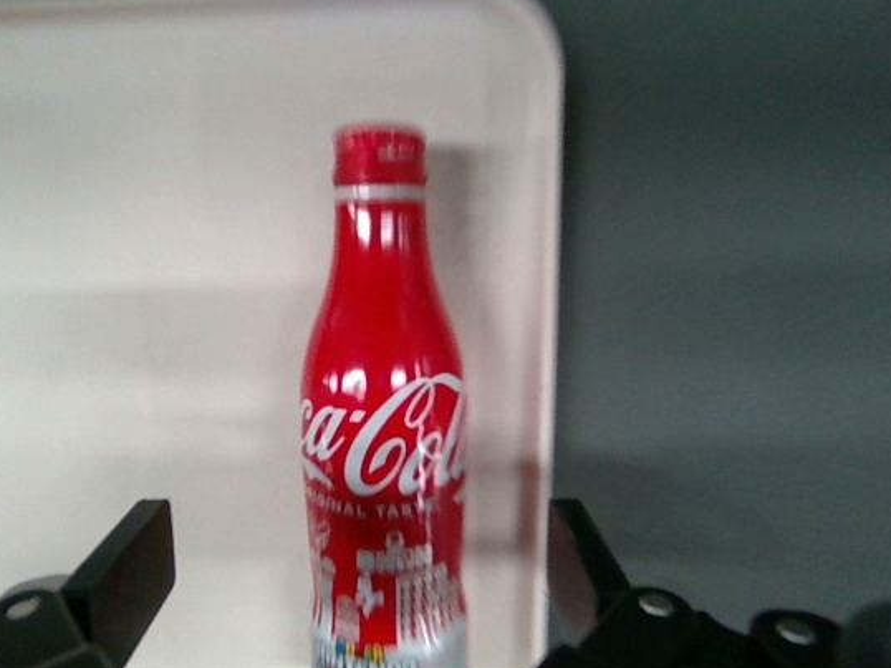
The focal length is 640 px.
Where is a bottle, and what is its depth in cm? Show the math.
Position in the image: (383, 398)
Endpoints: (301, 408), (464, 407)
Size in the image = sqrt((464 - 301)^2 + (408 - 407)^2) = 163 px
Actual size: about 5.0 cm
Depth = focal length * actual size / size in the image = 640 * 5.0 / 163 = 19.6 cm
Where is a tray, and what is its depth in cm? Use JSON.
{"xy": [75, 345], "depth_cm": 25.9}
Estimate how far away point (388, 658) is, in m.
0.190
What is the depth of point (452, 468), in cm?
19.7
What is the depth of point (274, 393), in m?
0.248
